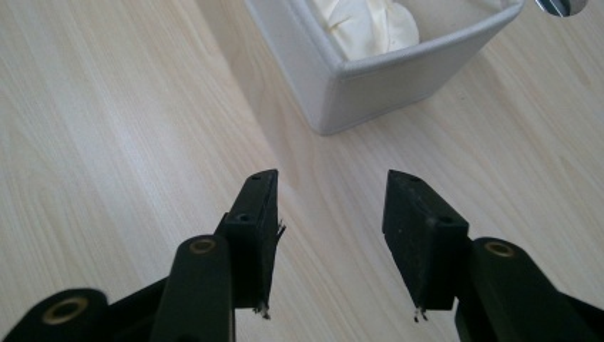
[request] depth of the spot at pixel column 430, row 245
Measure in inches. Reply in plain English.
[reply] 2.8 in from the camera.
[request] How far away from the viewer does the spot at pixel column 314, row 322 sit in inches? Reply in plain English.
[reply] Roughly 8.6 in from the viewpoint.
[request] The spot at pixel column 341, row 103 closer than the spot at pixel column 104, row 106? (yes/no)
[reply] Yes
